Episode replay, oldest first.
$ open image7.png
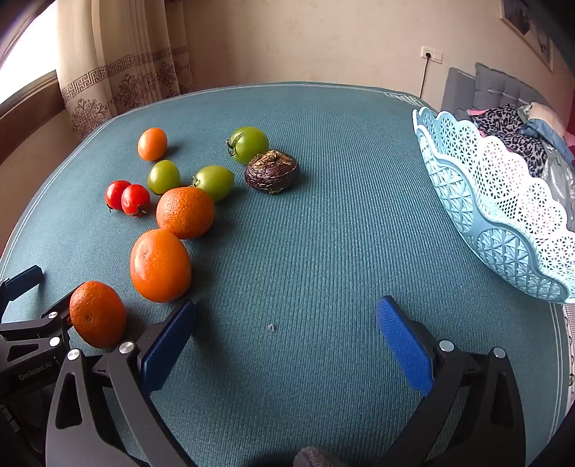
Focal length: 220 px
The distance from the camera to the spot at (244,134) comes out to 16.9cm.
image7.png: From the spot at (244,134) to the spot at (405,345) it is 18.2cm.
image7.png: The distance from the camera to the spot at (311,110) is 28.1cm.
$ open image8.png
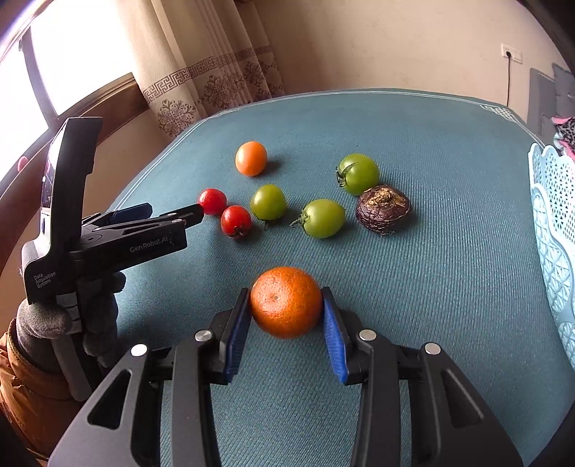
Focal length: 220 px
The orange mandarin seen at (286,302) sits 9.9cm from the camera.
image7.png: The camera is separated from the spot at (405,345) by 7.2cm.
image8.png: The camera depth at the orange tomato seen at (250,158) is 22.4cm.
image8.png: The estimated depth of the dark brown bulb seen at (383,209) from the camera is 13.7cm.
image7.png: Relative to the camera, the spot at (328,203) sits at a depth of 15.8cm.
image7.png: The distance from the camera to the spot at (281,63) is 102.3cm.
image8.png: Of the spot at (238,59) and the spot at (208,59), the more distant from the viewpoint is the spot at (238,59).
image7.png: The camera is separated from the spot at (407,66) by 94.1cm.
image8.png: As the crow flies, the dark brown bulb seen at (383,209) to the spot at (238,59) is 106.9cm.
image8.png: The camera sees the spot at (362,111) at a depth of 29.3cm.
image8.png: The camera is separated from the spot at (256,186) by 22.8cm.
